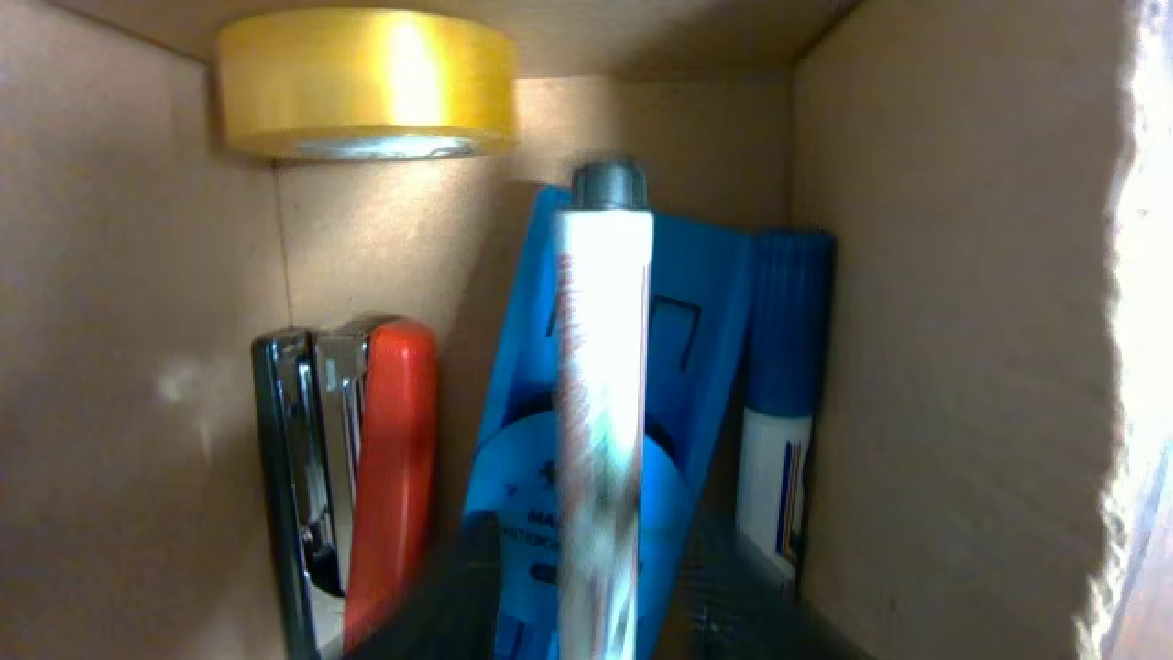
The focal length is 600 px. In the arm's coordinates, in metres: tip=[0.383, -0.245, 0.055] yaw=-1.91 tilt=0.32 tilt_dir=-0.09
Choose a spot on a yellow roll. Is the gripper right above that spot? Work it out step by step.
Yellow roll: pixel (352, 83)
Going straight down, the gripper lands at: (584, 541)
Offset right in the picture ~ -0.041 m
Offset up in the picture ~ 0.074 m
Picture right, in the arm's axes = (cos(yaw), sin(yaw)) = (cos(-1.91), sin(-1.91)) = (-0.333, -0.943)
Picture up, in the arm's axes = (-sin(yaw), cos(yaw)) = (0.943, -0.333)
Move = offset right * picture right + offset up * picture up = -0.041 * (-0.333, -0.943) + 0.074 * (0.943, -0.333) = (0.083, 0.014) m
New position = tip + move = (0.383, -0.245) + (0.083, 0.014) = (0.466, -0.231) m
Length of the move = sqrt(0.083**2 + 0.014**2) = 0.084 m
Lined up (within 0.02 m)? 0.084 >= 0.02, so no
